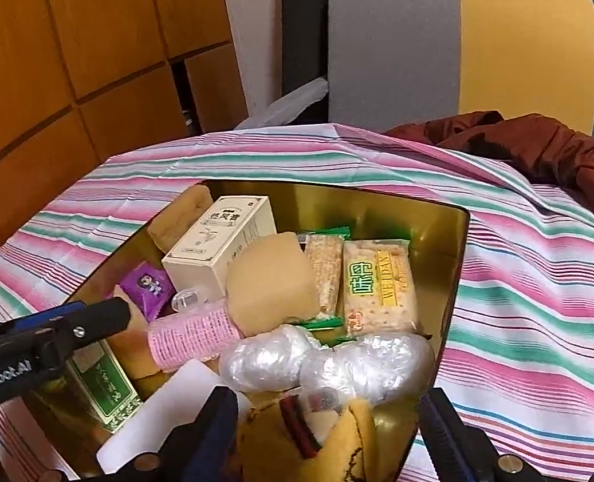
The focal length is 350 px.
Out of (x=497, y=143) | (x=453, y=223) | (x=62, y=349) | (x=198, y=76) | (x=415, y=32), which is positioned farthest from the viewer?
(x=198, y=76)

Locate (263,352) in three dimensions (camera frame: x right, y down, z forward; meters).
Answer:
(-0.018, 0.059, 0.182)

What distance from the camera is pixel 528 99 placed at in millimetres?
705

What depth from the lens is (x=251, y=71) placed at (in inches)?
53.38

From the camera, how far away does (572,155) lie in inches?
12.01

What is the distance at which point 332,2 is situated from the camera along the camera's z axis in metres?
0.865

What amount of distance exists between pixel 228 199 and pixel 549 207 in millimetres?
334

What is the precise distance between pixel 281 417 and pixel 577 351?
0.209 m

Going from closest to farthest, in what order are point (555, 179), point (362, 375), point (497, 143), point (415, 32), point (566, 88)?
1. point (362, 375)
2. point (555, 179)
3. point (497, 143)
4. point (566, 88)
5. point (415, 32)

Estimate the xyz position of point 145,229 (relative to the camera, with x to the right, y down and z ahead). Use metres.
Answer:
(-0.145, -0.015, 0.317)

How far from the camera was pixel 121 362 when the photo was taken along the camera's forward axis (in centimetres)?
20.7

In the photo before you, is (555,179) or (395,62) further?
(395,62)

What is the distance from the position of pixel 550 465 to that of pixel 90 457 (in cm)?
29.0

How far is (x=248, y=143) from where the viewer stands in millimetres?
553

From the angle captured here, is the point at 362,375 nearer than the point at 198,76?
Yes

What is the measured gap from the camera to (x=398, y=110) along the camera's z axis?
900 mm

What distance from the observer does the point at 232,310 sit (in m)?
0.211

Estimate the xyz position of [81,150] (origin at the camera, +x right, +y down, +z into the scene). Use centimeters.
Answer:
(-57.3, -26.5, 79.5)

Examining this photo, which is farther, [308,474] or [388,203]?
[388,203]

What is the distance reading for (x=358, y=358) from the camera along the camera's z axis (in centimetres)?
17.2

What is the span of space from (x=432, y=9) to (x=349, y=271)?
2.845 feet

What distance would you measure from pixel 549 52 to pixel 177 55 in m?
1.099

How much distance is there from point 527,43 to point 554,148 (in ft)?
1.860
